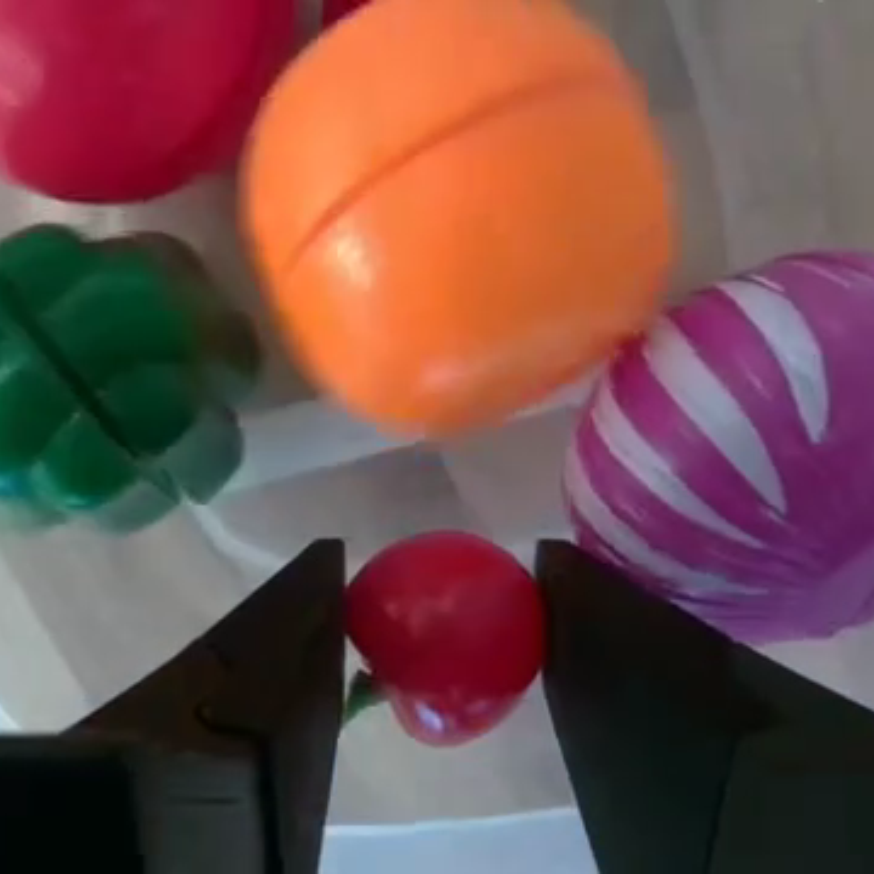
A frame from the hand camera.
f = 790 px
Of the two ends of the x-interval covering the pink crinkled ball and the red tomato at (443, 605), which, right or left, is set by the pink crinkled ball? Right
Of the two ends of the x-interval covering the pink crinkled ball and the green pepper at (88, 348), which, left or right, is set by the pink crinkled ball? Right
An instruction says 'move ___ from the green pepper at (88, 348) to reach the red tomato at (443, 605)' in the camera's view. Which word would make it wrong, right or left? Left
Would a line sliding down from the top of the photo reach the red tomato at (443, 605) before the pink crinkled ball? No
